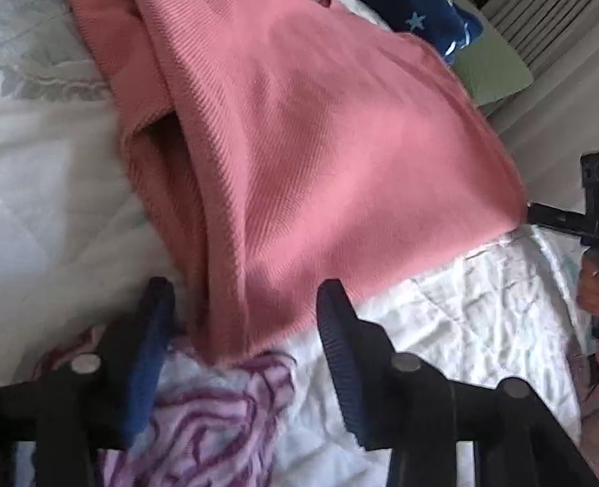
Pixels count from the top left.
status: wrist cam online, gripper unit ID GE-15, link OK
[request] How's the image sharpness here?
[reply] The image is a bit soft and grainy, with fine detail smeared.
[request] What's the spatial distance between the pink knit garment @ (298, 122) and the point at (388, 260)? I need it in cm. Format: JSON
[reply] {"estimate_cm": 8}
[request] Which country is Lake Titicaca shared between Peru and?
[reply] Lake Titicaca is shared between Peru and Bolivia.
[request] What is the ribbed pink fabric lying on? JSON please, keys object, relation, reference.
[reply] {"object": "ribbed pink fabric", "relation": "on", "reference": "white quilted bedding"}
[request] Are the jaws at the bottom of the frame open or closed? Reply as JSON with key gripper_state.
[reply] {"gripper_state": "open"}
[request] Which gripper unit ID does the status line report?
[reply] The gripper unit ID is GE-15.
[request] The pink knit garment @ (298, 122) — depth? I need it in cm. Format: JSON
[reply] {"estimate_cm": 17}
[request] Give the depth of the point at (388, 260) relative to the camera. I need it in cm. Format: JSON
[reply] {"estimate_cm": 18}
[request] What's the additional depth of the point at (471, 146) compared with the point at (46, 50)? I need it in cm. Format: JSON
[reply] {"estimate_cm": 19}
